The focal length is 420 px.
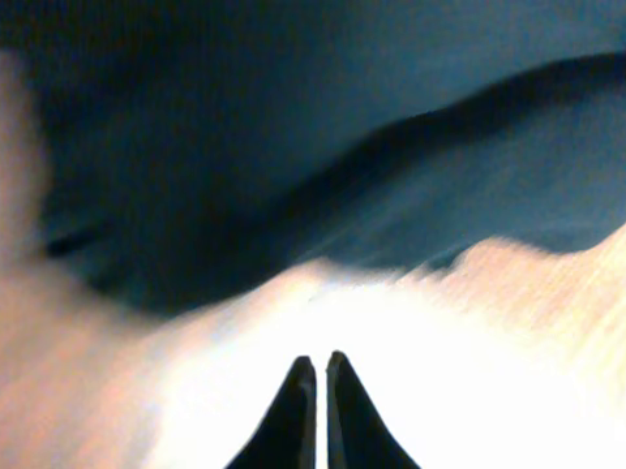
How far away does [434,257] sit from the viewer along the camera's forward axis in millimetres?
170

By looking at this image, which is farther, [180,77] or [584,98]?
[584,98]

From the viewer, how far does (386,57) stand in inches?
6.15

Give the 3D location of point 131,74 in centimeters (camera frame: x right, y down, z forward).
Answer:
(-6.0, -5.3, 14.0)

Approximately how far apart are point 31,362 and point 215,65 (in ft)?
0.40

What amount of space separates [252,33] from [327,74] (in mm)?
30

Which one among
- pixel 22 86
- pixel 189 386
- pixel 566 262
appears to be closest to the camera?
pixel 22 86

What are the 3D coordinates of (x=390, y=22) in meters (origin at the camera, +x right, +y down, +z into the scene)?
(0.028, -0.077, 0.152)

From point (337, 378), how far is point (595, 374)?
17.7cm

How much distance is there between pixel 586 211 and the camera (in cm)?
17.9

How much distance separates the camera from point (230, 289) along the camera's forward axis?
0.16 meters

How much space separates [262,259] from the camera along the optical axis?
15.6 cm

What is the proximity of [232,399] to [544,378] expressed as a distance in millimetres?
140

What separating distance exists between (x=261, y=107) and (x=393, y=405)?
0.13 metres

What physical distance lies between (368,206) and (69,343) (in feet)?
0.39

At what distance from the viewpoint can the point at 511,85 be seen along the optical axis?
167 mm

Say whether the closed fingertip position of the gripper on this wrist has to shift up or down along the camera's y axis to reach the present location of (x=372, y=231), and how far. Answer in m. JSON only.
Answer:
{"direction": "up", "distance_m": 0.036}

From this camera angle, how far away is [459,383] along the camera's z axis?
0.18 m

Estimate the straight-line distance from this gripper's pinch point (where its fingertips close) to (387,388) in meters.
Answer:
0.09

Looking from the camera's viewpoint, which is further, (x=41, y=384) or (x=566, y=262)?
(x=566, y=262)

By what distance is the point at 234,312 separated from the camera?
159 millimetres

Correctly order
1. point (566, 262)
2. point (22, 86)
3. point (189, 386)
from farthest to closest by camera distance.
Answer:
point (566, 262) → point (189, 386) → point (22, 86)

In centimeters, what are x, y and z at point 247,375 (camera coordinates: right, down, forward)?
(-2.5, 5.5, 16.4)

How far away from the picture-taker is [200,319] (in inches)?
6.19

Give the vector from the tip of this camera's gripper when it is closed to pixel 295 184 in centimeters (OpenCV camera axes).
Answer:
(-0.7, -5.3, 6.1)

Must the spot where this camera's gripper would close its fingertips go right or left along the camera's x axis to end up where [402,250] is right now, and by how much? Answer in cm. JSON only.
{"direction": "right", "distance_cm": 3.4}
